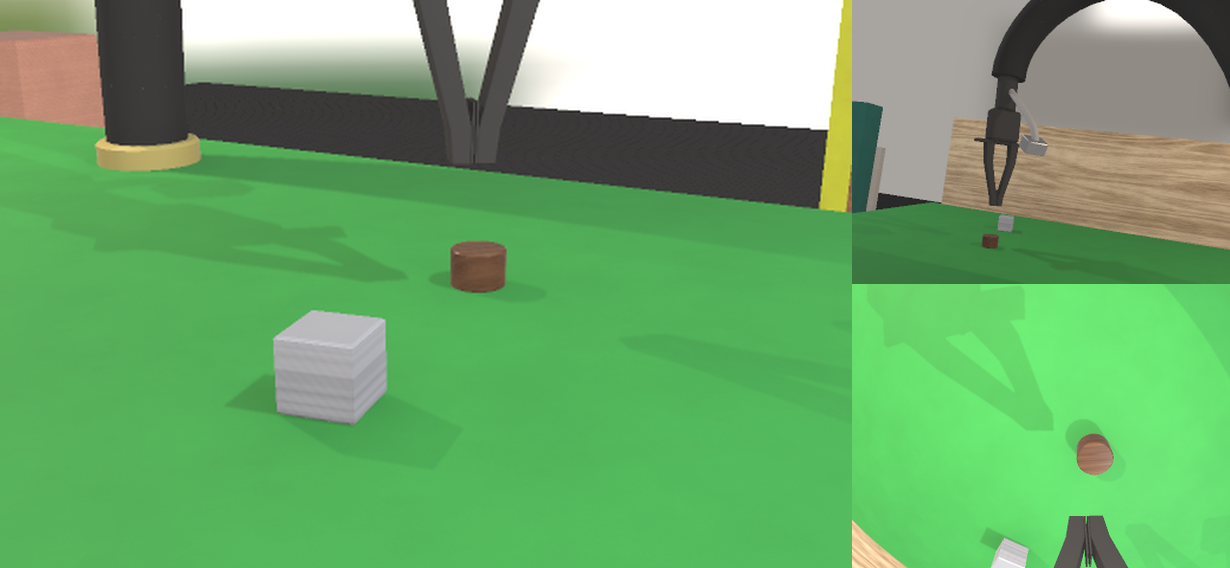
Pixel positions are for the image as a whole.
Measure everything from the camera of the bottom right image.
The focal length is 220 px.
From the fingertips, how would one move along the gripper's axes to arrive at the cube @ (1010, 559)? left by 0.081 m / down by 0.106 m / forward by 0.042 m
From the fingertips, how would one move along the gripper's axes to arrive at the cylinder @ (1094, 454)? right by 0.009 m / up by 0.024 m / forward by 0.054 m
